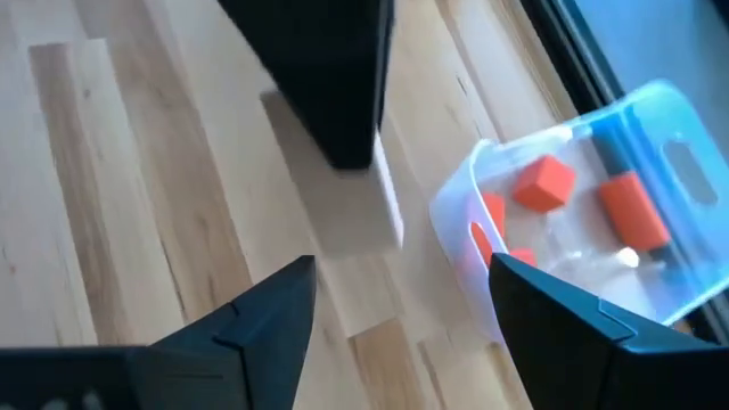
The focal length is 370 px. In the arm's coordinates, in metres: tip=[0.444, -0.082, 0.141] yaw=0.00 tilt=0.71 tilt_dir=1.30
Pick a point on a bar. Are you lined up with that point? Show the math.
Bar: at (367, 213)
Spot straight below the gripper: (334, 302)
Gap right in the image ~ -0.006 m, after correcting for the viewing angle (in raw pixels, the point is right of the landing spot)
Gap up in the image ~ 0.024 m
Image right, in the arm's axes = (cos(yaw), sin(yaw)) = (cos(0.00), sin(0.00)) = (1.000, 0.000)
Image up, in the arm's axes = (-sin(yaw), cos(yaw)) = (0.000, 1.000)
Move = gap right * image right + gap up * image up = -0.006 * (1.000, 0.000) + 0.024 * (0.000, 1.000) = (-0.006, 0.024) m
New position = tip + move = (0.444, -0.082) + (-0.006, 0.024) = (0.438, -0.058) m
Distance to move = sqrt((-0.006)**2 + 0.024**2) = 0.025 m
Lined up (within 0.02 m)? 0.025 >= 0.02, so no
